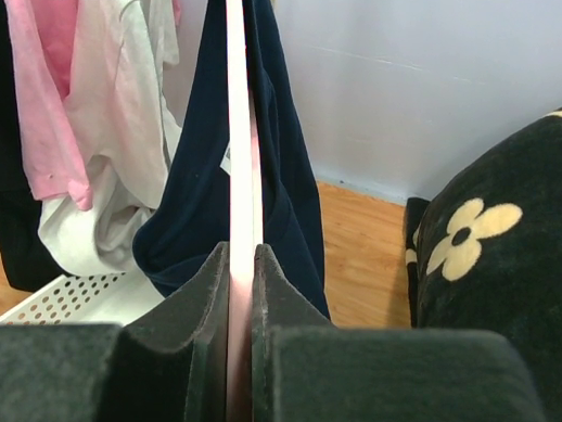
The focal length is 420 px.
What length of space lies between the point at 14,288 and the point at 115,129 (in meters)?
0.282

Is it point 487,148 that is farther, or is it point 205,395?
point 487,148

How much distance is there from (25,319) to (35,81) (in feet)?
0.940

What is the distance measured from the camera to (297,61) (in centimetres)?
70.4

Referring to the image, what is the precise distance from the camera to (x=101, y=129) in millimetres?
410

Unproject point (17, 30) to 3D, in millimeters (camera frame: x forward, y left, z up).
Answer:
(313, 204, 140)

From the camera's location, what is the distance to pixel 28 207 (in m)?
0.469

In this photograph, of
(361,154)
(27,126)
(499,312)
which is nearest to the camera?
(499,312)

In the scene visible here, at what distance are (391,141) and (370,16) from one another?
212 millimetres

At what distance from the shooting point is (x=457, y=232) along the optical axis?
0.451 metres

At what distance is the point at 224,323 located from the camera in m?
0.091

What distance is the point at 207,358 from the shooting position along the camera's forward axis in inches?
2.57

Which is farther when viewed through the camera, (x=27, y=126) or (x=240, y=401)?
(x=27, y=126)

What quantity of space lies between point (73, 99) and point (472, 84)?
547mm

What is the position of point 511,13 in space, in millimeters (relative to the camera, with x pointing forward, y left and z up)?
(559, -305, 262)

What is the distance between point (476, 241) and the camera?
0.412m

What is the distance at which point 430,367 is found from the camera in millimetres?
33

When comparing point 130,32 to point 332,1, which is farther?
point 332,1

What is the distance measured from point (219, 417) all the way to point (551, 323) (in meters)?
0.289

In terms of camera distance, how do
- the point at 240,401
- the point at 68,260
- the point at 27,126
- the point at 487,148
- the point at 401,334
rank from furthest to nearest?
the point at 487,148, the point at 68,260, the point at 27,126, the point at 240,401, the point at 401,334

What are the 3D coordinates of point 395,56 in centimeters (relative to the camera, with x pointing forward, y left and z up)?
(64.7, -17.5, 23.7)

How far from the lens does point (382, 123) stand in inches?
28.47

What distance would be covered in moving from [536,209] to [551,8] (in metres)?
0.324
